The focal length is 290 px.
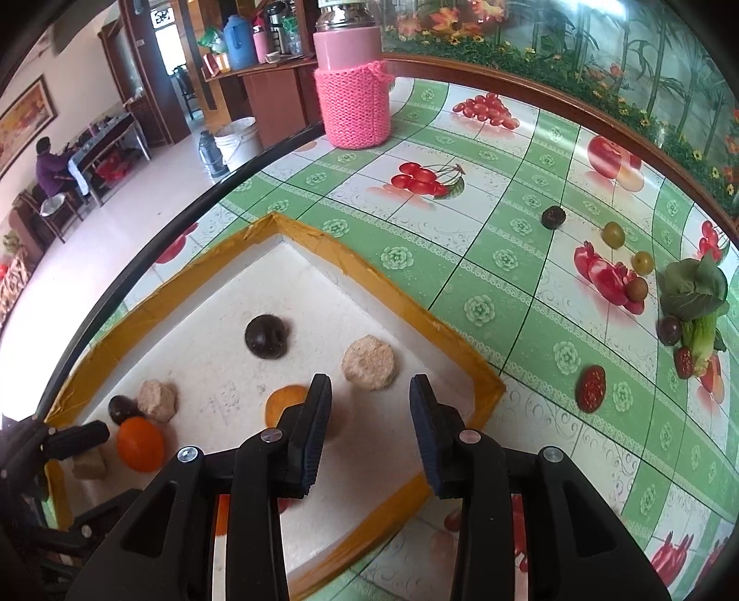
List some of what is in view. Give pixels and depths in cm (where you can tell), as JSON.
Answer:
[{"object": "strawberry", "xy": [685, 361]}, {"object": "orange", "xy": [284, 404]}, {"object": "fruit-print tablecloth", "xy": [507, 231], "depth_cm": 20.7}, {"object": "leafy vegetable", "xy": [693, 291]}]

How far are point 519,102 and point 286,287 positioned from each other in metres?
0.369

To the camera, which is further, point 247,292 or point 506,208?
point 506,208

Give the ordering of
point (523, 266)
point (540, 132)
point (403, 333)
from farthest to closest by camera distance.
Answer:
point (540, 132), point (523, 266), point (403, 333)

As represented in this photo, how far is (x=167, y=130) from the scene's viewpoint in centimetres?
224.8

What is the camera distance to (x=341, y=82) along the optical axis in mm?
212

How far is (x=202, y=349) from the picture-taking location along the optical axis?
16.8 cm

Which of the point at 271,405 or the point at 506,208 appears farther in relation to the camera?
the point at 506,208

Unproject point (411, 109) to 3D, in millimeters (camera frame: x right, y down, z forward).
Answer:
(65, -291, 339)

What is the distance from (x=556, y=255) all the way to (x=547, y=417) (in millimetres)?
132

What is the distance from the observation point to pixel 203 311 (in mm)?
183

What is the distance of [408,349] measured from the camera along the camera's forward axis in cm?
15.5

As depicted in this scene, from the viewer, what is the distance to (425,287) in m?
0.182

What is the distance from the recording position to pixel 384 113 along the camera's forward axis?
257 millimetres

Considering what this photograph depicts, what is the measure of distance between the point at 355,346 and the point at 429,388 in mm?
53

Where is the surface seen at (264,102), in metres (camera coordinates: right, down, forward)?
(-0.529, -1.059, 1.111)

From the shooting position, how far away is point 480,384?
0.114 meters

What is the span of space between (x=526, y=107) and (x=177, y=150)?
134.00 inches
